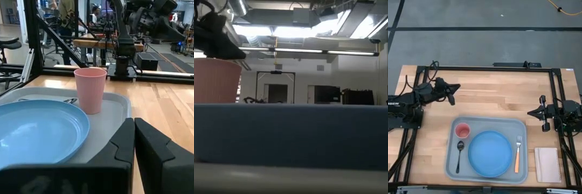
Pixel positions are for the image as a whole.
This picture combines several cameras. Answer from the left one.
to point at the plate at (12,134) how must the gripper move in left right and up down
Roughly 231 millimetres left and 140 millimetres down.

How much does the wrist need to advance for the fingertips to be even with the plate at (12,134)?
Something like 202 millimetres.

